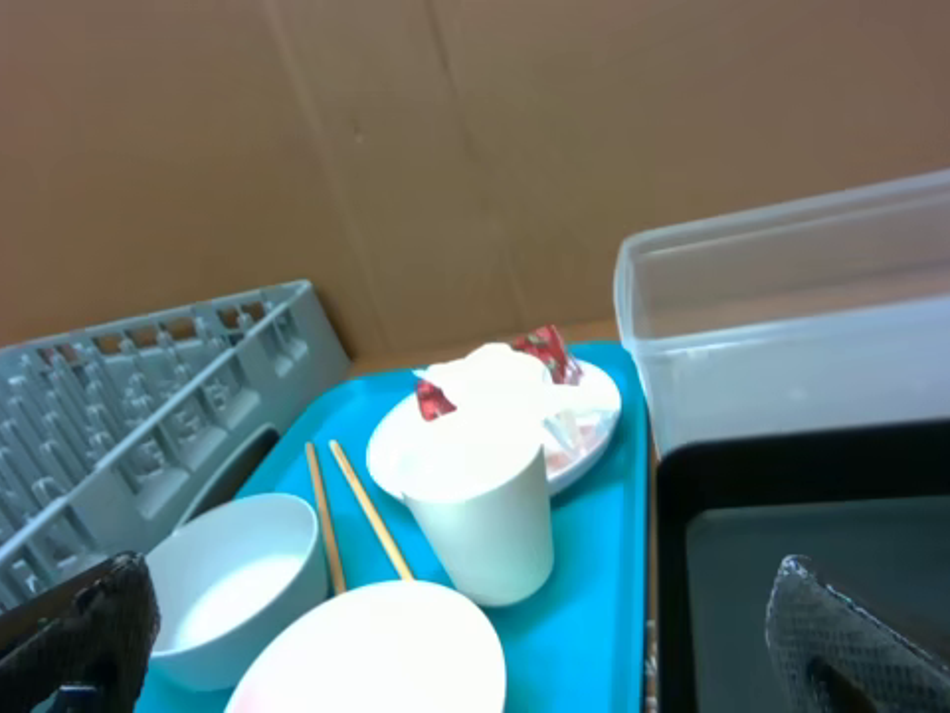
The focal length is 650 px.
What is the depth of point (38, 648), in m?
0.069
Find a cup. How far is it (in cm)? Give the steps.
Position in the image: (468, 513)
Endpoints: (414, 516), (548, 500)
Size in the image = √((548 − 414)² + (516 − 500)²) = 135 px
True size ≈ 6.8 cm
Depth = focal length × true size / size in the image = 650 × 6.8 / 135 = 32.7 cm
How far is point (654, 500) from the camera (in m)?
0.361
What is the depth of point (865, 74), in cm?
47.8
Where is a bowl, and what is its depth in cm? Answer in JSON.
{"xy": [392, 650], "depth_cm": 30.9}
